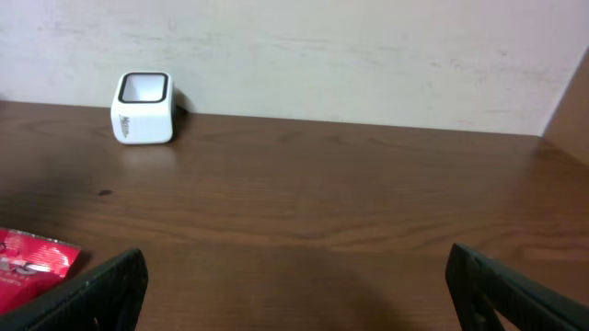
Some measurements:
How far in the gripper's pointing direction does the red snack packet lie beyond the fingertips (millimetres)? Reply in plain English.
It's 131 millimetres.
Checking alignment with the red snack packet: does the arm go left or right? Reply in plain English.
Left, I think.
